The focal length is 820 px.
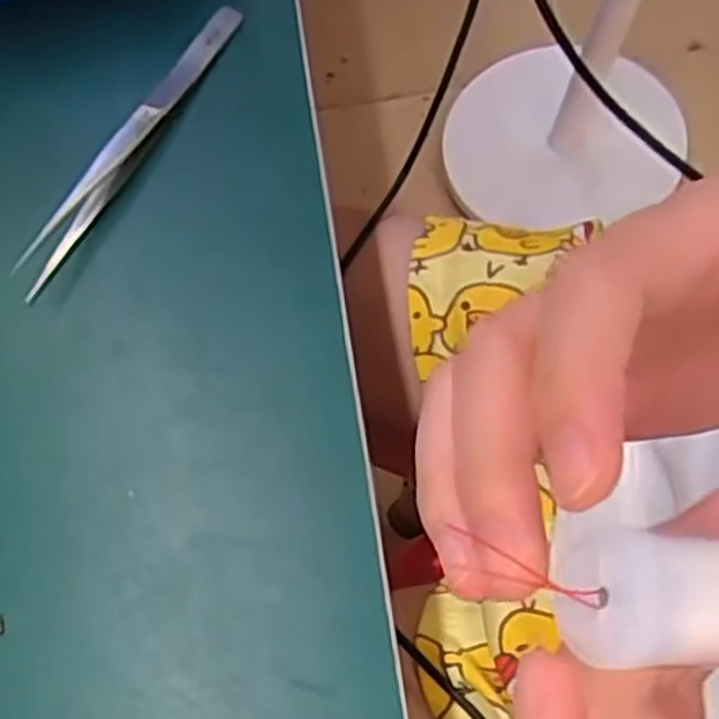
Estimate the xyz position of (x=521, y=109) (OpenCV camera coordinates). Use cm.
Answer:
(19.8, -31.6, 121.6)

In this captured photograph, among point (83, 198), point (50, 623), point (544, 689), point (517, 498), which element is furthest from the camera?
point (83, 198)

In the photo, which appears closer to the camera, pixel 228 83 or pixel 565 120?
pixel 228 83

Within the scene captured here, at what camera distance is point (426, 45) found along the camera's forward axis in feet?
4.494

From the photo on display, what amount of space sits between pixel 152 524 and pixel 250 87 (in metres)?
0.171

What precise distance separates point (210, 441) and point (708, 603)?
0.157m

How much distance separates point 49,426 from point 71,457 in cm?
1.3

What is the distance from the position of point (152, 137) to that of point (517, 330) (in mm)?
179

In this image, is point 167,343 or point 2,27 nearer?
point 167,343

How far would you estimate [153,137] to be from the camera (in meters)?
0.294

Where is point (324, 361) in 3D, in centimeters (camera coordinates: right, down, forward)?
(-1.3, 0.2, 27.4)

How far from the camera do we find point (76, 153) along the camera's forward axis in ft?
1.058

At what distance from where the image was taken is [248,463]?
248 mm

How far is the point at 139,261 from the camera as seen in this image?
0.914 ft

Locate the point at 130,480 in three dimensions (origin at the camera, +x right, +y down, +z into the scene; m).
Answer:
(-0.070, 0.037, 0.243)

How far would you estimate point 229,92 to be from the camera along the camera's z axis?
0.316m

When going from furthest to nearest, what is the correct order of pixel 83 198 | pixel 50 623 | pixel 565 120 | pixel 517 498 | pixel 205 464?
pixel 565 120, pixel 83 198, pixel 205 464, pixel 50 623, pixel 517 498

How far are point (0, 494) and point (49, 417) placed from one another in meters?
0.029

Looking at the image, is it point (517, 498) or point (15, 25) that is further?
point (15, 25)

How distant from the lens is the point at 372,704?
0.716 ft

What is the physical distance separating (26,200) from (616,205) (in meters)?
1.021

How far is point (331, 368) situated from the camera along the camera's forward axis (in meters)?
0.273

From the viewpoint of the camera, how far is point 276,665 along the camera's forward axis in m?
0.222
